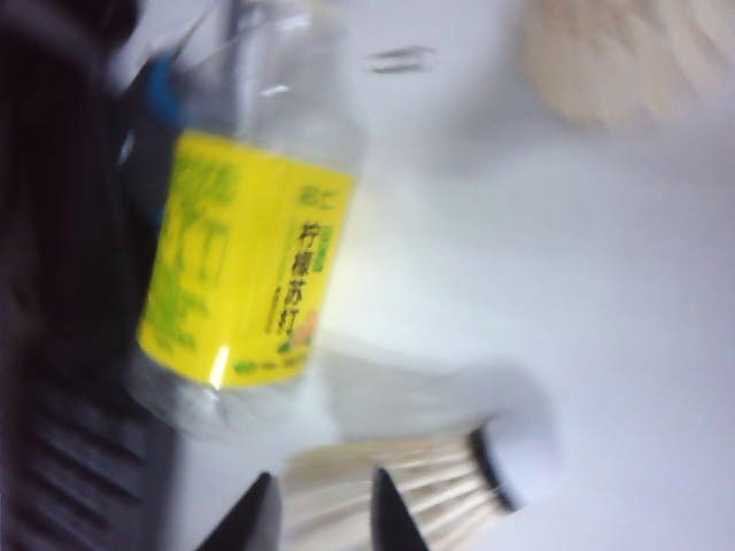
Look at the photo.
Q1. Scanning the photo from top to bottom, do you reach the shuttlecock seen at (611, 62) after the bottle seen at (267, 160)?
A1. No

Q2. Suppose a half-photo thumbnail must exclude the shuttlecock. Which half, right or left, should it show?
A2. Left

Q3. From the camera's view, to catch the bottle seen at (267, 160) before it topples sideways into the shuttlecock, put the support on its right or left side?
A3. Right

